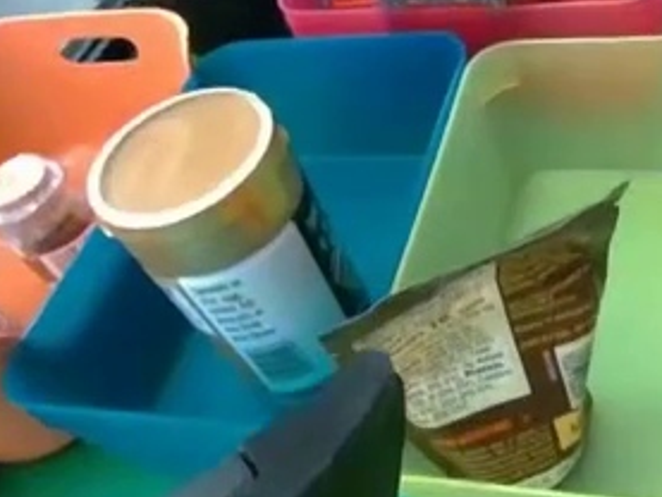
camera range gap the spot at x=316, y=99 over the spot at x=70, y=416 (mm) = 115
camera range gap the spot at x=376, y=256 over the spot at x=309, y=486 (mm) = 293
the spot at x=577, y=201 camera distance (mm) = 345
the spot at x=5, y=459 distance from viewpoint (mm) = 350
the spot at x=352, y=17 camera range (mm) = 383
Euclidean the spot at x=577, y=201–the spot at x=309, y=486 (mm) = 303
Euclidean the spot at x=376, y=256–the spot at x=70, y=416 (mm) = 146
